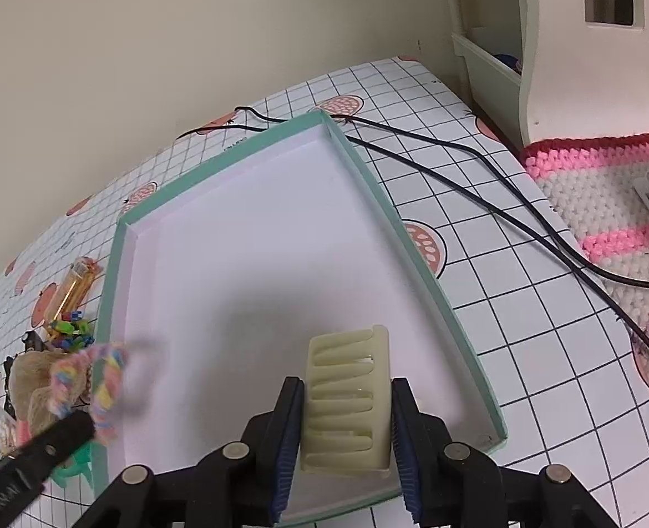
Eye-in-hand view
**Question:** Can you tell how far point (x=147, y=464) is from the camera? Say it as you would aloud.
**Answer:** one hundred seventy-three millimetres

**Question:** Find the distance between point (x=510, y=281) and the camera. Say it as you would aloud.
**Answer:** one hundred seventy-three millimetres

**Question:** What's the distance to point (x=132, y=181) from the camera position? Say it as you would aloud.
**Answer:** four hundred twenty-seven millimetres

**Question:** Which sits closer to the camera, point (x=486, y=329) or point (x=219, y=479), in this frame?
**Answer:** point (x=219, y=479)

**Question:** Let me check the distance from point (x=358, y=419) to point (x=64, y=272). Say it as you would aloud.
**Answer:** four hundred fifty-seven millimetres

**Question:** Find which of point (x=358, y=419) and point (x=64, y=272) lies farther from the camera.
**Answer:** point (x=64, y=272)

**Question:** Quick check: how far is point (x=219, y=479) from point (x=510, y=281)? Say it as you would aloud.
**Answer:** one hundred seventy-four millimetres

